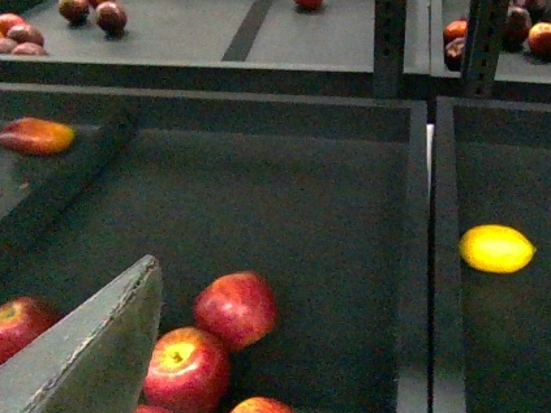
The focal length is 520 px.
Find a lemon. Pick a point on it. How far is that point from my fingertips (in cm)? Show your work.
Where the fingertips would meet: at (371, 279), depth ≈ 10.0 cm
Lemon: at (494, 248), depth ≈ 61.1 cm
Forward = object depth - fingertip depth = 61.1 - 10.0 = 51.1 cm
Right of the fingertips ≈ 18.5 cm
Down from the fingertips ≈ 7.8 cm
Straight-line distance = √(forward² + right² + down²) = √(51.1² + 18.5² + 7.8²) = 54.9 cm
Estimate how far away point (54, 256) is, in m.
0.68
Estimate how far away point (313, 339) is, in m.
0.55
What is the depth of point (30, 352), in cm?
7.1
